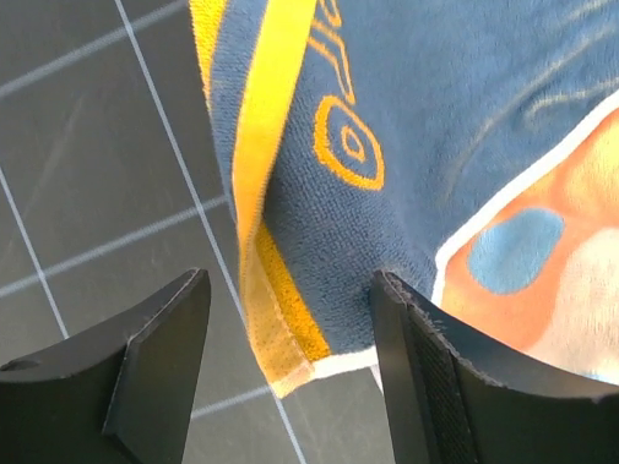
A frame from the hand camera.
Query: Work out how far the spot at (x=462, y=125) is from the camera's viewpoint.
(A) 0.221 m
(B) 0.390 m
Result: (A)
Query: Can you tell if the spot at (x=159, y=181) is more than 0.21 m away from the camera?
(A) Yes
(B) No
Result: (A)
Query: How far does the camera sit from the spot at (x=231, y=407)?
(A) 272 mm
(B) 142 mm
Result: (A)
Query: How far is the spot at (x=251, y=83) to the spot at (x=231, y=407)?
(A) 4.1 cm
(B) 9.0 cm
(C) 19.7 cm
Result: (C)
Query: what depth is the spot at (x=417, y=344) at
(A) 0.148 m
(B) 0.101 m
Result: (B)
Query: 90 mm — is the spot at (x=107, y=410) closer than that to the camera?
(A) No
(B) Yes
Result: (B)
